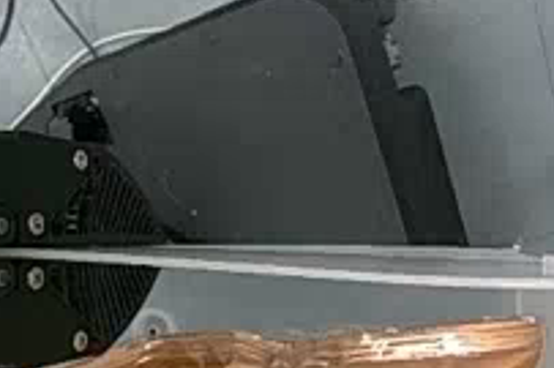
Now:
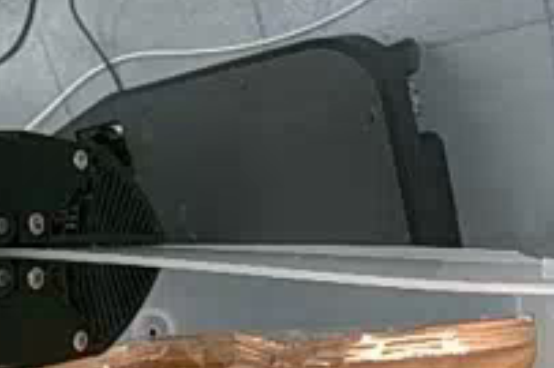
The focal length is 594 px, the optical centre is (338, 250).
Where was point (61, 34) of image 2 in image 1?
[41, 22]
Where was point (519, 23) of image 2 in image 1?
out of view
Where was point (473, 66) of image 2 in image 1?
[452, 14]
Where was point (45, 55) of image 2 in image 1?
[28, 45]
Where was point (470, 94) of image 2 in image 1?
[452, 42]
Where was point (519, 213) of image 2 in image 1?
[512, 162]
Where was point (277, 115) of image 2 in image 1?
[246, 68]
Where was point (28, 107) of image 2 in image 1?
[17, 99]
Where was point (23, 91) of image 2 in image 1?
[11, 83]
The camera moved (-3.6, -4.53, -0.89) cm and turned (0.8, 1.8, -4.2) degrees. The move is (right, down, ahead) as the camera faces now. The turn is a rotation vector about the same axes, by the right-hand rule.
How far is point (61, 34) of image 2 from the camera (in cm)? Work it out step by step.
In image 1: (41, 22)
Lens distortion: small
Corrected for the turn = (41, 22) rotated by (-0.8, -1.8, 4.2) degrees = (37, 6)
Disparity in y = 6 - 34 = -28 px
Pixels from centre = 6 - 250 = -244 px
Depth = (focal length · move down - pixels from centre · move ahead) / disparity = (594 · (-4.53) - (-244) · (-0.89)) / (-28) = (-2690.82 - 217.16) / (-28) = -2907.98 / (-28) = 103.9 cm
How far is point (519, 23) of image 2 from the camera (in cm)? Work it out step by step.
In image 1: out of view, so can't triangulate
Depth by eye ≈ 81.6 cm
